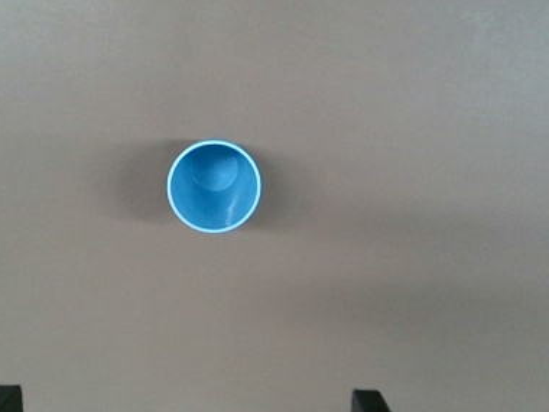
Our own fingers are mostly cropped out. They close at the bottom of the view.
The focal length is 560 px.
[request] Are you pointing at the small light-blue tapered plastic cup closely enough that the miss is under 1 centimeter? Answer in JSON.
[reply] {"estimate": false}
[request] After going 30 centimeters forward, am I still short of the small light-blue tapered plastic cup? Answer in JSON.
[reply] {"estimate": true}
